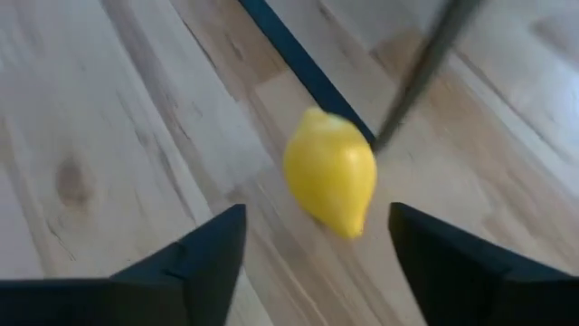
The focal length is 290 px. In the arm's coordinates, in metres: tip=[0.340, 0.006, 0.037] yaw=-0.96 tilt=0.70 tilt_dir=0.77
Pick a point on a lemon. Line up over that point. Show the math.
Lemon: pixel (332, 172)
Going straight down, the gripper lands at: (325, 220)
Offset right in the picture ≈ 0.004 m
Offset up in the picture ≈ 0.019 m
Picture right, in the arm's axes = (cos(yaw), sin(yaw)) = (cos(-0.96), sin(-0.96)) = (0.574, -0.819)
Picture up, in the arm's axes = (-sin(yaw), cos(yaw)) = (0.819, 0.574)
Move = offset right * picture right + offset up * picture up = 0.004 * (0.574, -0.819) + 0.019 * (0.819, 0.574) = (0.018, 0.008) m
Goal = tip + move = (0.340, 0.006) + (0.018, 0.008) = (0.358, 0.014) m
Length of the move = sqrt(0.018^2 + 0.008^2) = 0.01970 m
Already lined up (within 0.02 m)? 0.01970 < 0.02, so yes
